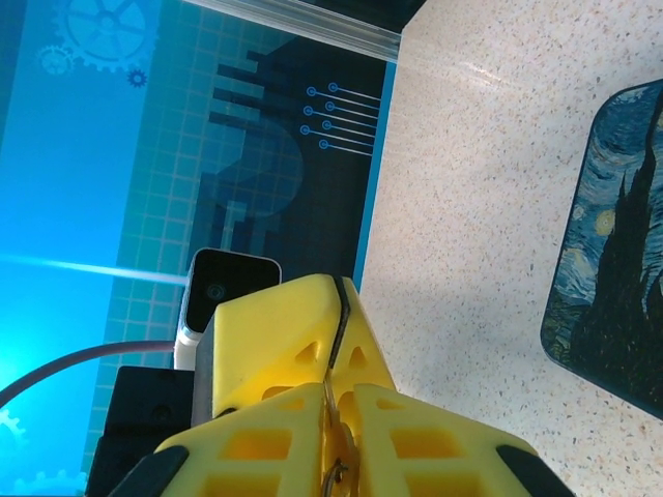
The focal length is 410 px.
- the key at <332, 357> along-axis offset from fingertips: 0.3 in
